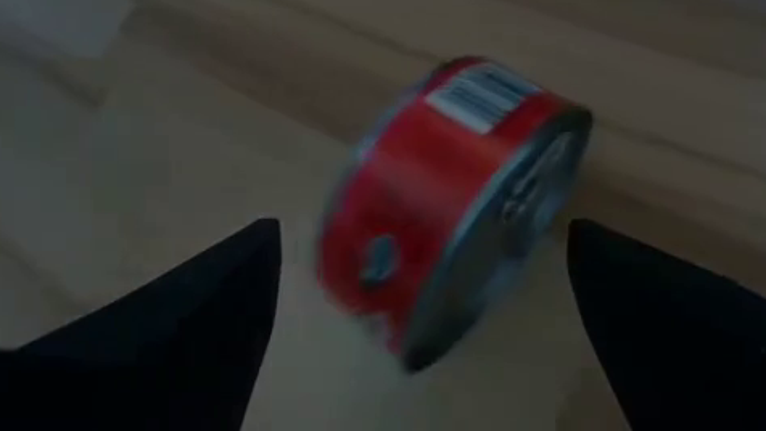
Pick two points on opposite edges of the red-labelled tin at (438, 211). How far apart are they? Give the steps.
Real size: about 7.2 cm
Opposite edges: (367, 324), (522, 79)
Size in pixels = sqrt((522 - 367)^2 + (324 - 79)^2) = 290 px
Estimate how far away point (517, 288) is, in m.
0.178
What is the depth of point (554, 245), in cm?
18.1
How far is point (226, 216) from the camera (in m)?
0.217
